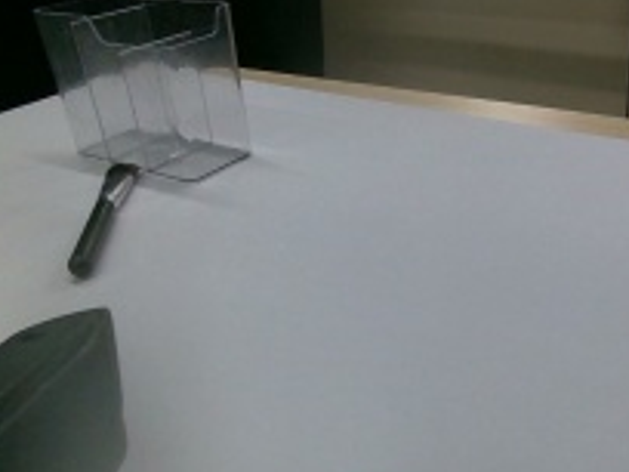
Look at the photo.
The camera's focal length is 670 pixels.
**Question:** Find the distance between the surface at (x=183, y=343) and the camera.
1: 290 mm
2: 105 mm
3: 174 mm
**Answer:** 1

**Question:** Next: the surface at (x=359, y=248) or the surface at (x=282, y=439), which is closer to the camera?
1: the surface at (x=282, y=439)
2: the surface at (x=359, y=248)
**Answer:** 1

**Question:** How far are the surface at (x=282, y=439) and the surface at (x=467, y=220) from each other?
1: 30 mm
2: 98 mm
3: 54 mm
4: 176 mm
**Answer:** 4

**Question:** From where this photo was taken, how far away is the surface at (x=522, y=87)?
1: 364 mm
2: 753 mm
3: 1560 mm
**Answer:** 3

**Question:** Please estimate how far the surface at (x=183, y=343) lies from the surface at (x=507, y=427).
1: 30 mm
2: 141 mm
3: 65 mm
4: 306 mm
**Answer:** 2

**Question:** What's the depth of the surface at (x=467, y=220) in this frame?
1: 129 mm
2: 357 mm
3: 214 mm
**Answer:** 2

**Question:** Is it the surface at (x=390, y=260) or the surface at (x=507, y=427) that's closer to the camera?
1: the surface at (x=507, y=427)
2: the surface at (x=390, y=260)
**Answer:** 1

